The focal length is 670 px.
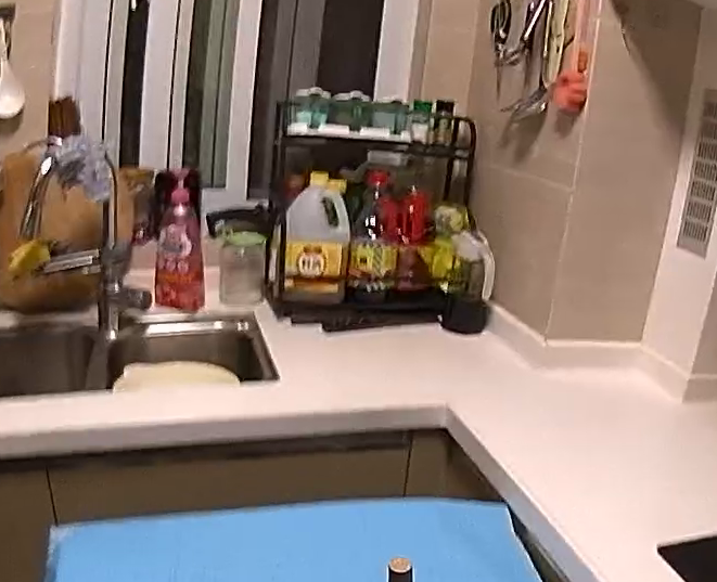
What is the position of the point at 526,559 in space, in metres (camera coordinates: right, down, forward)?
(0.191, 0.299, 0.692)

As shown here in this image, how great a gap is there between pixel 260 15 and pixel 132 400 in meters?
0.909

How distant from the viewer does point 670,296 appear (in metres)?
1.116

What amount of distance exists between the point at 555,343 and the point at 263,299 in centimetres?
60.8

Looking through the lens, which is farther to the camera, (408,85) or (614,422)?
(408,85)

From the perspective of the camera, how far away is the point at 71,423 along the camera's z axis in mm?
842

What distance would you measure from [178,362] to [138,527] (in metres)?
0.485

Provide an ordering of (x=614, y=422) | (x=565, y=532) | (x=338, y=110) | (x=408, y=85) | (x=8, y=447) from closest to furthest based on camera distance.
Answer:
1. (x=565, y=532)
2. (x=8, y=447)
3. (x=614, y=422)
4. (x=338, y=110)
5. (x=408, y=85)

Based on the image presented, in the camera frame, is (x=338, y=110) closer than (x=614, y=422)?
No

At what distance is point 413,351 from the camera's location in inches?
46.68

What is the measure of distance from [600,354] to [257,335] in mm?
626

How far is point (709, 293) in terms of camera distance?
1.030m

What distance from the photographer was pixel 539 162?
1.157m

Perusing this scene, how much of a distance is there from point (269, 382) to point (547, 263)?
0.515 meters

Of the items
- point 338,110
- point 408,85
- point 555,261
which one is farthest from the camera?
point 408,85

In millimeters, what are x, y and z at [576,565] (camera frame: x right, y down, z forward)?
(231, 282, 633)

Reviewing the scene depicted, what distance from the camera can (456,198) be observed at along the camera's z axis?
1436mm

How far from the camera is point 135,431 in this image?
85.5 centimetres

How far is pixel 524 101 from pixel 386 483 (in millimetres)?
732

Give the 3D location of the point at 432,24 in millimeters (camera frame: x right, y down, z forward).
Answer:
(151, -605, 1408)

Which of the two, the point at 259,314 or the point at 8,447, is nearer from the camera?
the point at 8,447

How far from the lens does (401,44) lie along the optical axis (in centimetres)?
146.4

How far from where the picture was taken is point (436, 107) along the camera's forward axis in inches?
53.24
